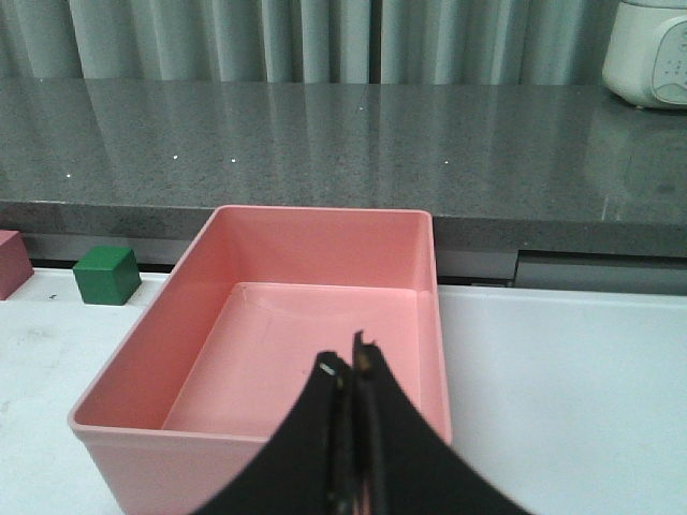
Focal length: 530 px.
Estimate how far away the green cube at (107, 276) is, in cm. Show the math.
True size ≈ 6.6 cm
Edges: (107, 247), (107, 304)
Size in pixels = 304 − 247 = 57 px
Distance from the camera = focal length × true size / size in pixels = 530 × 6.6 / 57 = 61.4 cm
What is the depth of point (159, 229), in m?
0.633
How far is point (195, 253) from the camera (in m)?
0.520
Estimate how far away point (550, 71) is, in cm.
111.7
